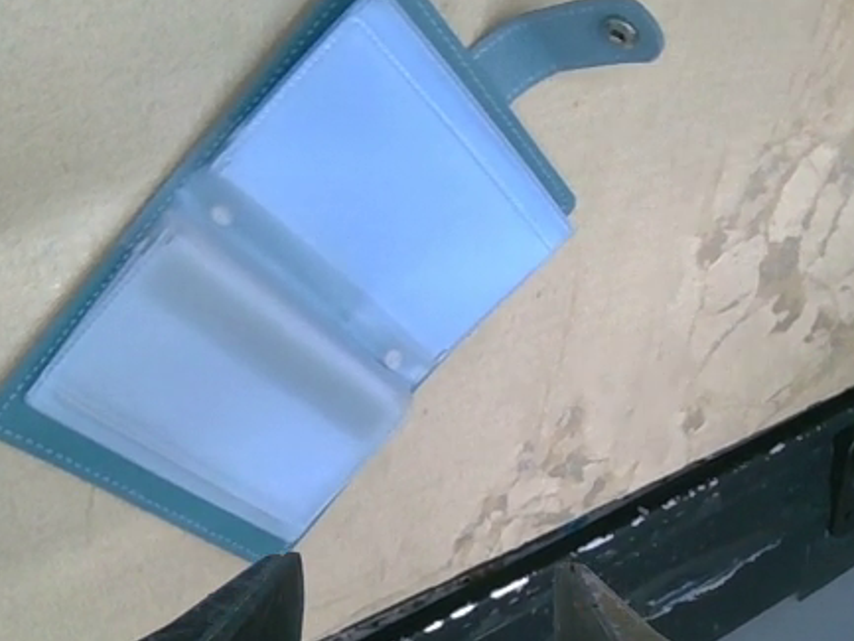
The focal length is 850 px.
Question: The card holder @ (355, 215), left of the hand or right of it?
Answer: left

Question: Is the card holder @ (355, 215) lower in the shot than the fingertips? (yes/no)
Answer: no

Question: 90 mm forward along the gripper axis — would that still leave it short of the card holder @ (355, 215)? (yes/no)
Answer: yes

